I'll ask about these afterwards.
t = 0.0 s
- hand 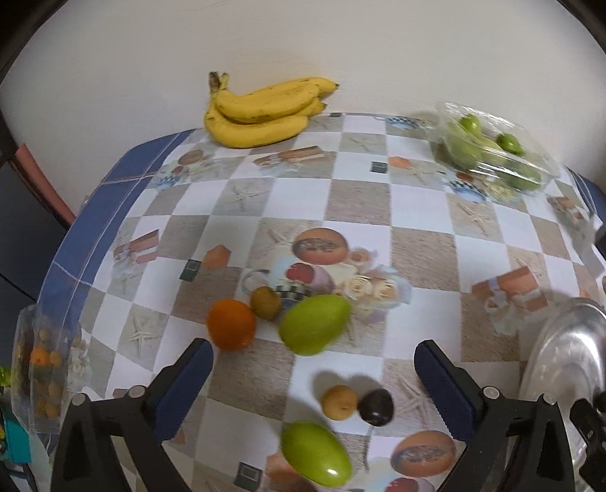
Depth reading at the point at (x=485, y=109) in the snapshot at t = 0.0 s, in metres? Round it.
0.29
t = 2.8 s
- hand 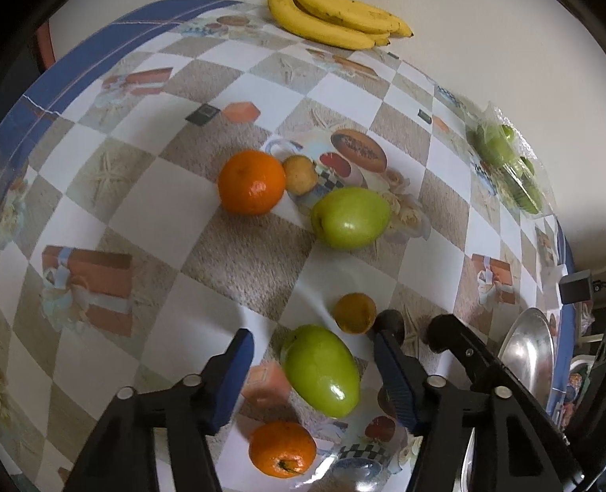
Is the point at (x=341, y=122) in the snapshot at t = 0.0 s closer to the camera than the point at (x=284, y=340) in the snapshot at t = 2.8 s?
No.
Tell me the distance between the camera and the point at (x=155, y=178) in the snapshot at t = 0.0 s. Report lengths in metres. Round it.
0.36
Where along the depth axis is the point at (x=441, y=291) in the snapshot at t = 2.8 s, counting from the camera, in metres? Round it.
0.18
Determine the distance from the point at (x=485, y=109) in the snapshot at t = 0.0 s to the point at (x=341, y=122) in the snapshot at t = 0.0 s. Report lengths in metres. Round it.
0.27
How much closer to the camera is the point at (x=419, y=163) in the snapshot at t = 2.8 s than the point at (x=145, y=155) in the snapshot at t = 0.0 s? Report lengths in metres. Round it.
0.23
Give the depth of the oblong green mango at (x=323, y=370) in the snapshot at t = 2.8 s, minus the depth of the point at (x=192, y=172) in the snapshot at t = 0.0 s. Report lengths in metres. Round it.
-0.23
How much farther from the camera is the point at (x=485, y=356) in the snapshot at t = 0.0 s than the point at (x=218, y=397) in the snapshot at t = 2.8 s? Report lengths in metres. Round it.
0.08
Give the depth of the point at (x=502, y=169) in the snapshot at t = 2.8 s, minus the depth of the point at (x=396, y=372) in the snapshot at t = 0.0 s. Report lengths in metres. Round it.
0.09
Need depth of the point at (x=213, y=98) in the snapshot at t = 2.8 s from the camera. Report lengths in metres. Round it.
0.17
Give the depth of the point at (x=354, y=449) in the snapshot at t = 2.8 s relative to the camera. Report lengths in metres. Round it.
0.12
